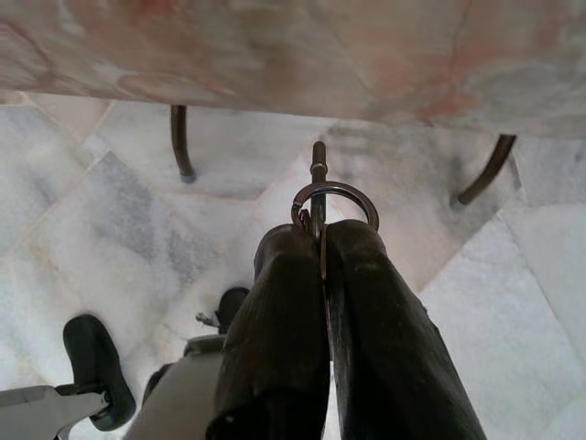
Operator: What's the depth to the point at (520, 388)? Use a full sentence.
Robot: In this image, the depth of the point at (520, 388) is roughly 65.3 cm.
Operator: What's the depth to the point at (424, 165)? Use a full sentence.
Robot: In this image, the depth of the point at (424, 165) is roughly 65.9 cm.
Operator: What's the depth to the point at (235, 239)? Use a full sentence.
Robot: In this image, the depth of the point at (235, 239) is roughly 64.6 cm.
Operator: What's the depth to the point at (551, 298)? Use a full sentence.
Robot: In this image, the depth of the point at (551, 298) is roughly 65.9 cm.
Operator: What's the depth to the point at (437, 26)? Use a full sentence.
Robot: In this image, the depth of the point at (437, 26) is roughly 21.8 cm.
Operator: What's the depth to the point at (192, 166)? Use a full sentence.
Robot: In this image, the depth of the point at (192, 166) is roughly 65.0 cm.
